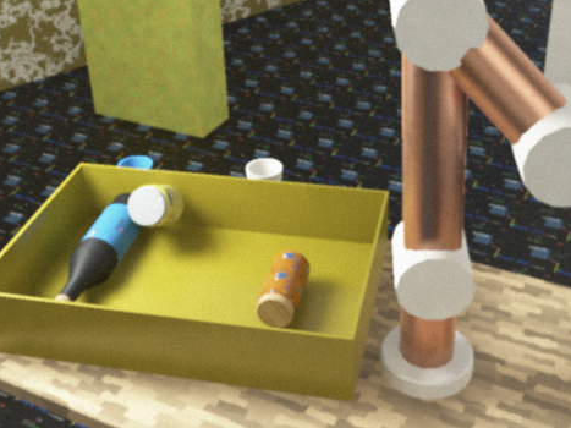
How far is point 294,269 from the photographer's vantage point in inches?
55.49

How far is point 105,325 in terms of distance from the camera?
1.276m

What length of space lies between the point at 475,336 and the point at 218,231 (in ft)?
1.766

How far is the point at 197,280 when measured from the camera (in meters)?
1.496

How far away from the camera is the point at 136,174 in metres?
1.605

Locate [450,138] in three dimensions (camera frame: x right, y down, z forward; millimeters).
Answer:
(207, -94, 1037)

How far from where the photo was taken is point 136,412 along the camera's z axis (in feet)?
4.083

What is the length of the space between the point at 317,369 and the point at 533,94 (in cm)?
51.5

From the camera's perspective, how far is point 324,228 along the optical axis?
5.158ft

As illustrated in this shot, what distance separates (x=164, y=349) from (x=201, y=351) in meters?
0.058

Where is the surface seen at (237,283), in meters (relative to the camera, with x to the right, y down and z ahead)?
(-0.084, 0.121, 1.485)

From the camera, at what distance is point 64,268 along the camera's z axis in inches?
60.69

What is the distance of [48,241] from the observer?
1.528 meters

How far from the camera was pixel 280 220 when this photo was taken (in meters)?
1.587

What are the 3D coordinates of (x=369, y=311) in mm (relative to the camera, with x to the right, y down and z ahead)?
(137, 157, 1364)

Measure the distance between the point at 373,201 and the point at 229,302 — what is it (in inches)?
12.52
